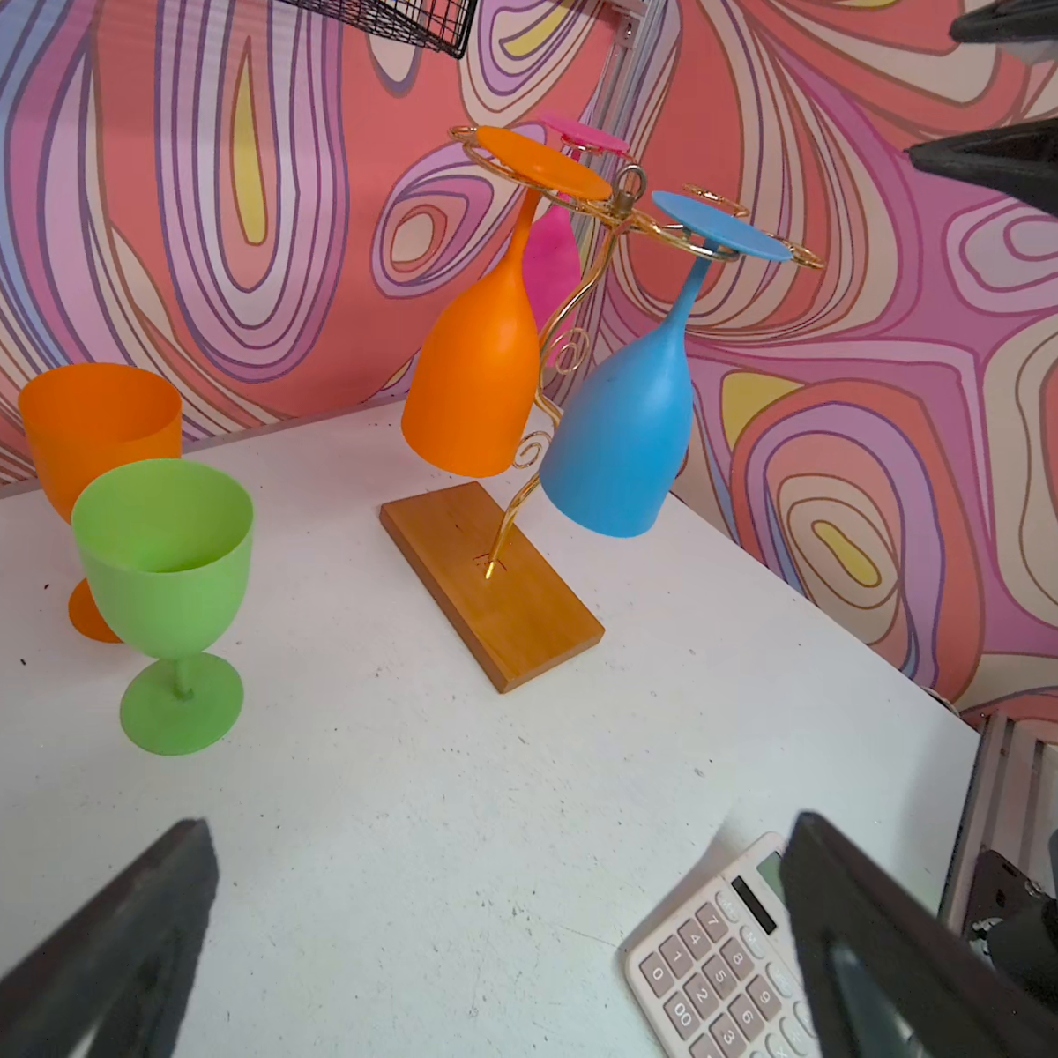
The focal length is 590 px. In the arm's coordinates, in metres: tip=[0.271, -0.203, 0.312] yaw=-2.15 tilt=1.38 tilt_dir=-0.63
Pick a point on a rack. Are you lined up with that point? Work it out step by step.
Rack: at (498, 596)
Where the gripper would land, going straight down: below the picture
Gap right in the picture ≈ 0.089 m
Gap up in the picture ≈ 0.341 m
Picture right, in the arm's axes = (cos(yaw), sin(yaw)) = (cos(-2.15), sin(-2.15)) = (-0.547, -0.837)
Picture up, in the arm's axes = (-sin(yaw), cos(yaw)) = (0.837, -0.547)
Move = gap right × picture right + gap up × picture up = 0.089 × (-0.547, -0.837) + 0.341 × (0.837, -0.547) = (0.237, -0.261) m
New position = tip + move = (0.271, -0.203) + (0.237, -0.261) = (0.508, -0.464) m
Length of the move = √(0.237² + (-0.261)²) = 0.353 m
Lined up (within 0.02 m)? 0.353 ≥ 0.02, so no
